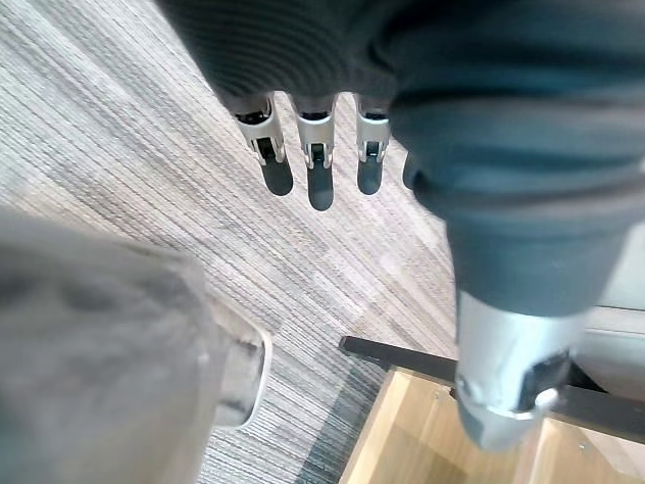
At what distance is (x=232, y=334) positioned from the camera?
0.351 metres

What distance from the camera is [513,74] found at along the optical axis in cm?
4.0

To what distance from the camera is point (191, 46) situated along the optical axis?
68 millimetres

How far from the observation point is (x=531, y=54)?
1.51 inches

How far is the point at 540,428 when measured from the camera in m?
0.230

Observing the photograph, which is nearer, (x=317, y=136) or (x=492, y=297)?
(x=492, y=297)

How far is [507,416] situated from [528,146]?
6.2cm

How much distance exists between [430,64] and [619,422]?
267 mm

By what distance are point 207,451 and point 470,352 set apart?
14.11 inches

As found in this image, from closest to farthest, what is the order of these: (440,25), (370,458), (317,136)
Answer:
(440,25)
(317,136)
(370,458)

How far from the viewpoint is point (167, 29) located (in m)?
0.368

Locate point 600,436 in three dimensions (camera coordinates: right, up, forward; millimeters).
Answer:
(195, -136, 205)

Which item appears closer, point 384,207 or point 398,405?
point 398,405

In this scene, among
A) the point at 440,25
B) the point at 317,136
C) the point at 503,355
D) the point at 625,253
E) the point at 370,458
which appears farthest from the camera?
the point at 625,253

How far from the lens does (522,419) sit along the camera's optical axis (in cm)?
7.0

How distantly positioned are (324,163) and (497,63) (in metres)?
0.130

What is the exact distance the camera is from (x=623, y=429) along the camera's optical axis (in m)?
0.186

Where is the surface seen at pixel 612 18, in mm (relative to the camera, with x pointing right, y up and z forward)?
(34, 26, 35)

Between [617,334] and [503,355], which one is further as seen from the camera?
[617,334]

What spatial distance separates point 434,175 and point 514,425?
64 millimetres

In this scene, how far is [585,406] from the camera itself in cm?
20.3

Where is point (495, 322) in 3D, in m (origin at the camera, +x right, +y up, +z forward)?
(0.035, -0.016, 0.060)
